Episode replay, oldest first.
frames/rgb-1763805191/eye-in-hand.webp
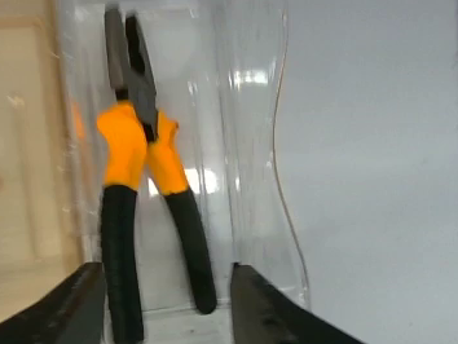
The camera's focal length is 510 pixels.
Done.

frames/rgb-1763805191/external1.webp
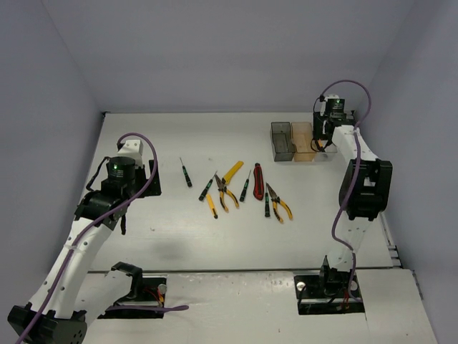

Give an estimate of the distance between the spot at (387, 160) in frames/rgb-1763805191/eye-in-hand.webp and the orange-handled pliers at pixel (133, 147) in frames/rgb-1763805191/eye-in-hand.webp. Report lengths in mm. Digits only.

145

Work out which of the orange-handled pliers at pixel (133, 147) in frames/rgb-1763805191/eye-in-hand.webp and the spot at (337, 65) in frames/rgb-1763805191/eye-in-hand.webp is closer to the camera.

orange-handled pliers at pixel (133, 147) in frames/rgb-1763805191/eye-in-hand.webp

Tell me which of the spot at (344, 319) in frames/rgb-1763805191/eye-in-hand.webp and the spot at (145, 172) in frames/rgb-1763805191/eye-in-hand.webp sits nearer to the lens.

spot at (145, 172) in frames/rgb-1763805191/eye-in-hand.webp

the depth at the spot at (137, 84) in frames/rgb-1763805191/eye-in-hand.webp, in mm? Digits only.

203

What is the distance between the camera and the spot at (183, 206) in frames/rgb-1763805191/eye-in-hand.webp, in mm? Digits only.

218

